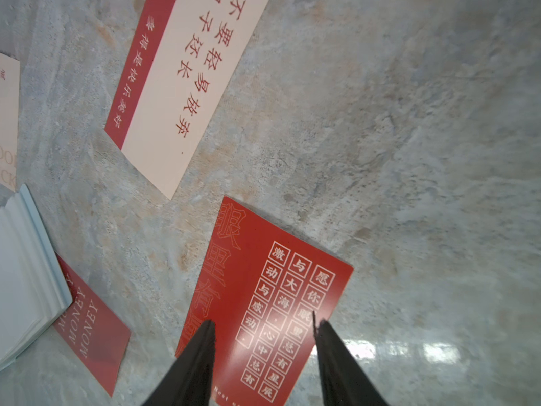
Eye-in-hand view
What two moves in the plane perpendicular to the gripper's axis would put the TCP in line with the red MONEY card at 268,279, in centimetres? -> left 0.2; down 2.5
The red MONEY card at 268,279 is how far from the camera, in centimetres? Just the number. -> 15.5
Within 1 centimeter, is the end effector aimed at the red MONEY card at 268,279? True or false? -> False
